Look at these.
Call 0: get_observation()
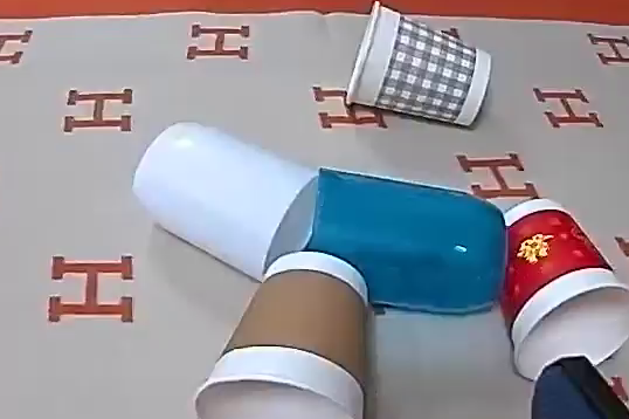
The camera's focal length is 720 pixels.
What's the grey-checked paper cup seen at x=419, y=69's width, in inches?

Looks like 2.4 in.

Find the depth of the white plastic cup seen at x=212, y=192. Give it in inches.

About 14.6 in.

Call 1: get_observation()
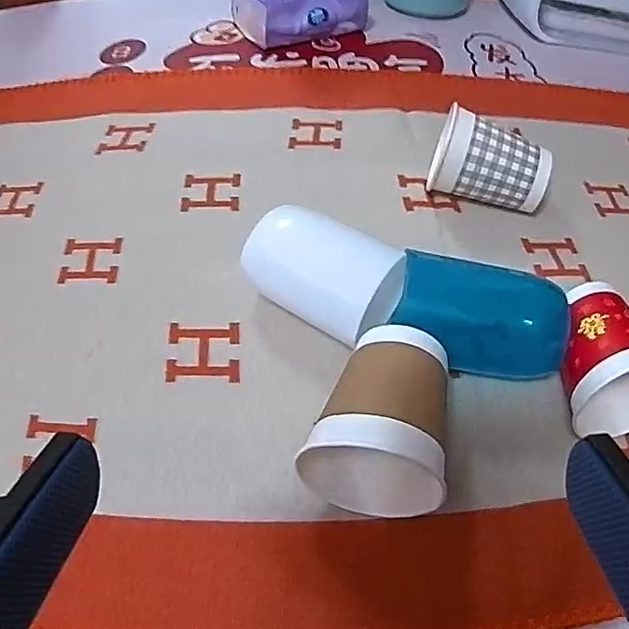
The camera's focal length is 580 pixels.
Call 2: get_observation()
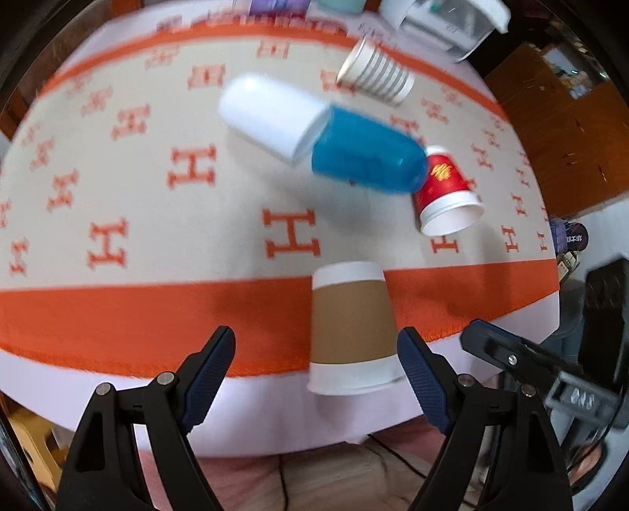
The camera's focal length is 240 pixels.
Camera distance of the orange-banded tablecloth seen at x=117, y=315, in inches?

Depth: 6.0 in.

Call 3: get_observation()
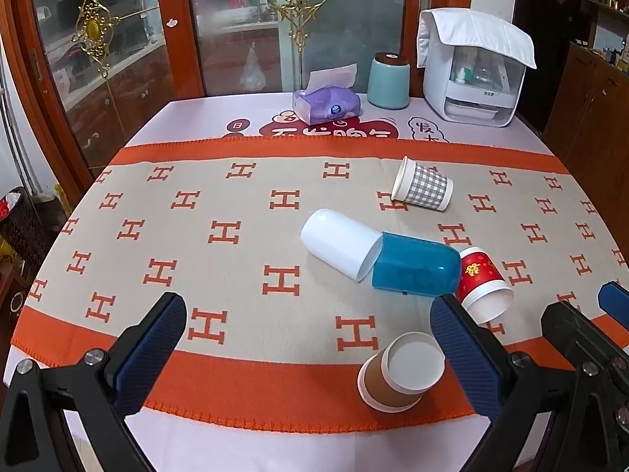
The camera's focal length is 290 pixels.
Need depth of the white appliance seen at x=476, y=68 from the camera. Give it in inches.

Roughly 22.0 in from the viewpoint.

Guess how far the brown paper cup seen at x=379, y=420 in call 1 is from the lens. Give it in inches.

About 10.0 in.

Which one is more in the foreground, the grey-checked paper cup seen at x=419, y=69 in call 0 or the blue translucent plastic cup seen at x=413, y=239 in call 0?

The blue translucent plastic cup is the nearer one.

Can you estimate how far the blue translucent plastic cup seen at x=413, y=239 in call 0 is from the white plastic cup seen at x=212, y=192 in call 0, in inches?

It comes to 4.1 in.

